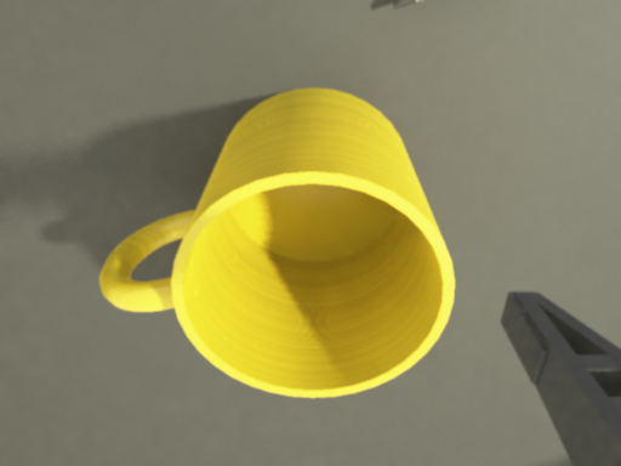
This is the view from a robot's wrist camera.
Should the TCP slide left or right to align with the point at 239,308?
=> I'd say left.
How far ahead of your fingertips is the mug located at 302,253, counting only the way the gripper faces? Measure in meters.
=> 0.127 m ahead.
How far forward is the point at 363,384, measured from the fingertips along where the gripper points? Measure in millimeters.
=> Around 51 mm forward.
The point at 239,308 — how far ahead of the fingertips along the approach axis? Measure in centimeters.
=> 7.9 cm in the pointing direction.
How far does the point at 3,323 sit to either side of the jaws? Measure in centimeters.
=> Close to 14.8 cm left.
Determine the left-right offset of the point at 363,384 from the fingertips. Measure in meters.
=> I'd say 0.029 m right.
